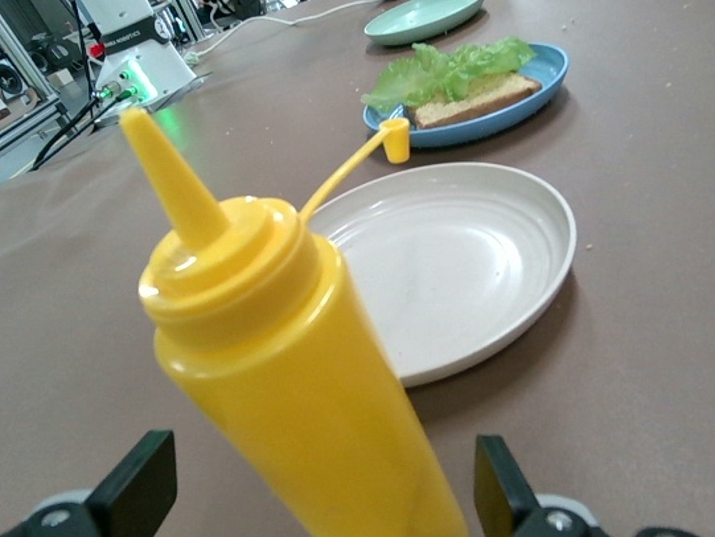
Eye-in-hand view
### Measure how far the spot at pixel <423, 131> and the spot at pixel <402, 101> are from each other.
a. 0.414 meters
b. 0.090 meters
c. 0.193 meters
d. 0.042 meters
b

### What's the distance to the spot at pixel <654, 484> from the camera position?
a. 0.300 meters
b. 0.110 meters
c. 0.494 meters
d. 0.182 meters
d

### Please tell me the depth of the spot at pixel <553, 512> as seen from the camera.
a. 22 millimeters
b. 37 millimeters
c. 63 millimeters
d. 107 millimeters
d

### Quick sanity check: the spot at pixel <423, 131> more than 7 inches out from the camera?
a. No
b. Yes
b

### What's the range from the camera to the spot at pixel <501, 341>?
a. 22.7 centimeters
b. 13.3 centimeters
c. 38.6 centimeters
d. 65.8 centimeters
a

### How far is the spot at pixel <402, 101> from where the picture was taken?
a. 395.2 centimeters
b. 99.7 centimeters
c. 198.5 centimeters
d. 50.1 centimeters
d

